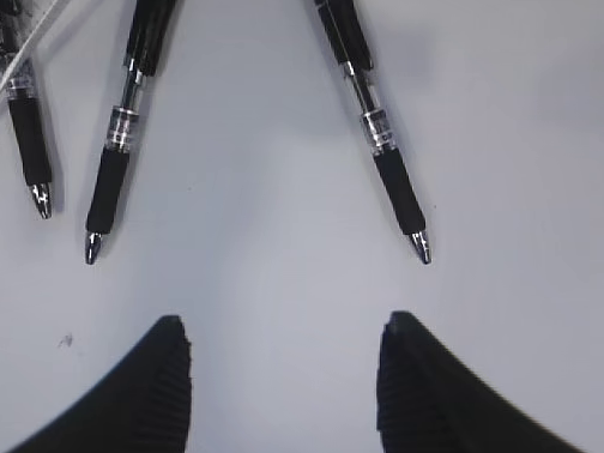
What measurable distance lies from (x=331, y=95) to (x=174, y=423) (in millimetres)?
186

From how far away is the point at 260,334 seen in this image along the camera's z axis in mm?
281

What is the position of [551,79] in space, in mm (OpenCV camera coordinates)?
(109, -64, 259)

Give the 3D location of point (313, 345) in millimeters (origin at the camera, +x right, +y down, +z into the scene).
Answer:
(5, 57, 282)

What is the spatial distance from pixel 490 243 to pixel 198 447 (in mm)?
171

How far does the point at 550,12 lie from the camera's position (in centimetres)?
25.4

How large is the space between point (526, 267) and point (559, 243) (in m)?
0.018

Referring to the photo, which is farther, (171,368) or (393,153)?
(393,153)

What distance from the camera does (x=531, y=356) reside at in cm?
28.2

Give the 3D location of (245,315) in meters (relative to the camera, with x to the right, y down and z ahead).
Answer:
(-0.027, 0.042, 0.280)

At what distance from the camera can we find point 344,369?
28.4cm

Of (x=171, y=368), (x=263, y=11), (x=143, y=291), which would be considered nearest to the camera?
(x=171, y=368)

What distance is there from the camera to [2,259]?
0.905 feet

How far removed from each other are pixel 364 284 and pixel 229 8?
0.455ft

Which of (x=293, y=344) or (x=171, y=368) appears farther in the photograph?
(x=293, y=344)

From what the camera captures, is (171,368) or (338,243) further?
(338,243)

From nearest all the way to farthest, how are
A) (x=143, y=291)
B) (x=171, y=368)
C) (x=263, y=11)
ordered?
1. (x=171, y=368)
2. (x=263, y=11)
3. (x=143, y=291)

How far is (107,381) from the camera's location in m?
0.091

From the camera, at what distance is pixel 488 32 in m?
0.256

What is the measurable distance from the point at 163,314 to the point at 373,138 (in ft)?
0.420

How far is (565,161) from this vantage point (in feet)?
0.871

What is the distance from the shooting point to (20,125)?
25.6 centimetres

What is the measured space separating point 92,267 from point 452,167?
17.3 centimetres
